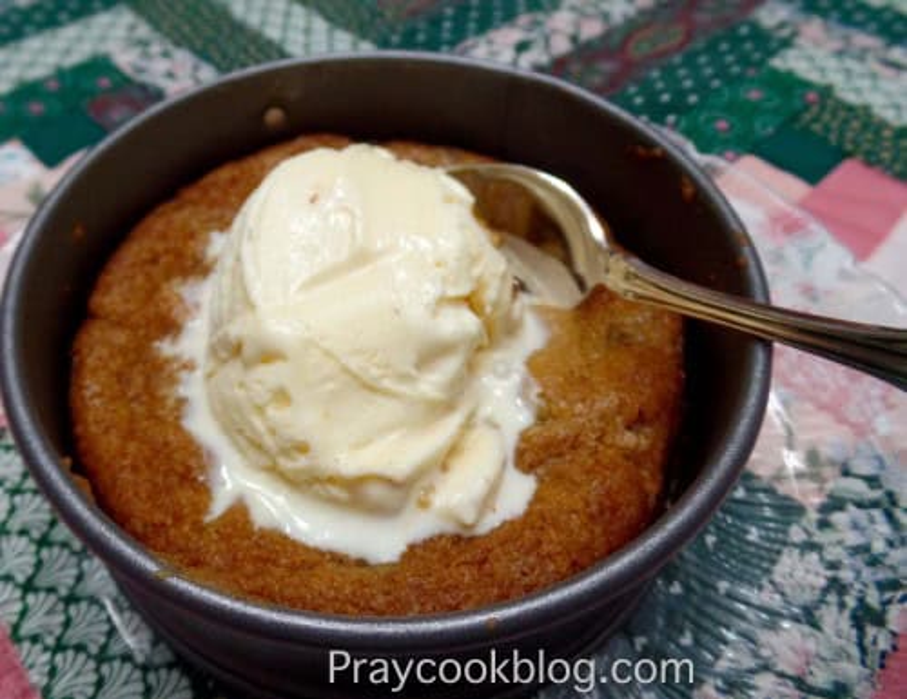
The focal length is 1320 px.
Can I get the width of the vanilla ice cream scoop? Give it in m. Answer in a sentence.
My estimate is 0.055 m.

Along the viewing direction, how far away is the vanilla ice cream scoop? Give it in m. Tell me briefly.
Depth: 0.195 m.

